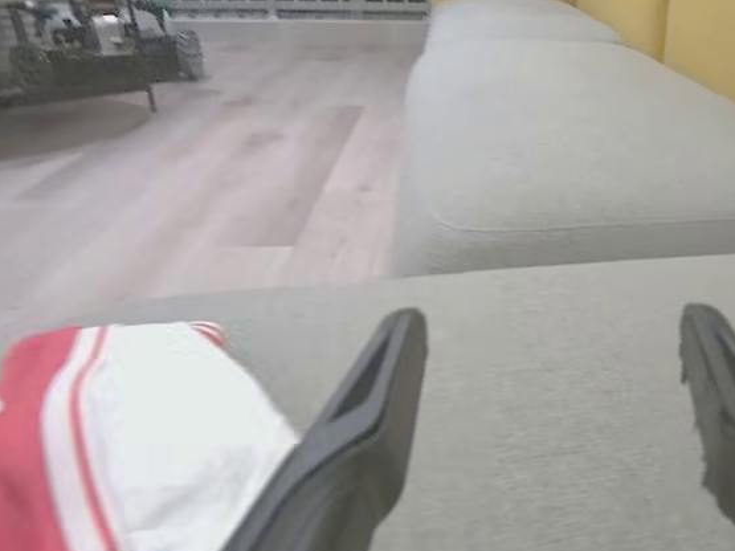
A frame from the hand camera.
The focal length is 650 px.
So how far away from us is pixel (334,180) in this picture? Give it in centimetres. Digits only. 169.8
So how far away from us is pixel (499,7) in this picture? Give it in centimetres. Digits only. 200.0
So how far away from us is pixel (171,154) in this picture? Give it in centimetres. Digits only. 198.4
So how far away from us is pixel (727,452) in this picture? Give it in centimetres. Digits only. 7.4
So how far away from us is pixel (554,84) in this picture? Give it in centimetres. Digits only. 97.4
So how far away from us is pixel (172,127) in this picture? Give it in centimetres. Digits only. 223.6
